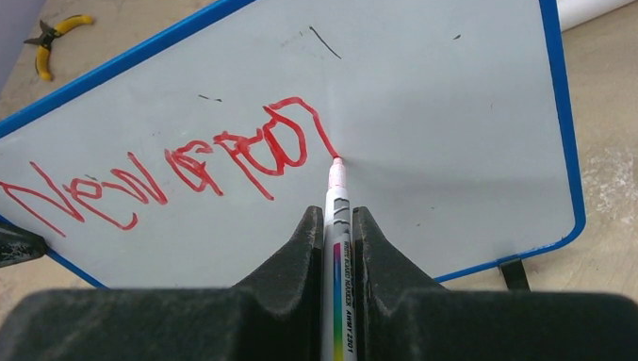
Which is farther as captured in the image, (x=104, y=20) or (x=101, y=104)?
(x=104, y=20)

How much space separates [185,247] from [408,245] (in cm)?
13.4

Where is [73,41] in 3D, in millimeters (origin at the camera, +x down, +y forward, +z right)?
(-212, 641, -374)

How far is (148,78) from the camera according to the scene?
17.9 centimetres

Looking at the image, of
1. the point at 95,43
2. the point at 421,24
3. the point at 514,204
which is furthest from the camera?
the point at 95,43

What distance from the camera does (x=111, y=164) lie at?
0.211 meters

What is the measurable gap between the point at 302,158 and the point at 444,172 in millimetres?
73

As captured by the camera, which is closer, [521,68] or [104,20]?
[521,68]

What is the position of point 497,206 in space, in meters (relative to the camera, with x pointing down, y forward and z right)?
(0.015, 0.221, 0.099)

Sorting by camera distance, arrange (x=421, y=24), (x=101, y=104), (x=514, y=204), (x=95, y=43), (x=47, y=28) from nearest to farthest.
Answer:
(x=421, y=24), (x=101, y=104), (x=514, y=204), (x=95, y=43), (x=47, y=28)

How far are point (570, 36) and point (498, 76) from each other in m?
0.192

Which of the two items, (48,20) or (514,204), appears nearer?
(514,204)

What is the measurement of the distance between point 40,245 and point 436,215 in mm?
229

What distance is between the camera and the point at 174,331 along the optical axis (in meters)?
0.033

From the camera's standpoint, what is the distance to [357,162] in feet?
0.671

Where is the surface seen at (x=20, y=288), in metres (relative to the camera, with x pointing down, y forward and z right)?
(0.123, 0.484, -0.339)

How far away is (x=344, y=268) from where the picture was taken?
11.6 centimetres

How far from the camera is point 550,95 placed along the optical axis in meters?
0.176

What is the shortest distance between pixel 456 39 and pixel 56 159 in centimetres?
19.8

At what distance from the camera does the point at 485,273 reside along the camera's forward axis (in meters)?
0.273

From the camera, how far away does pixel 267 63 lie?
0.566ft

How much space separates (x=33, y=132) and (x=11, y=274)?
39.8 cm

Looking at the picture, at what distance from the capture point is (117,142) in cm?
20.2
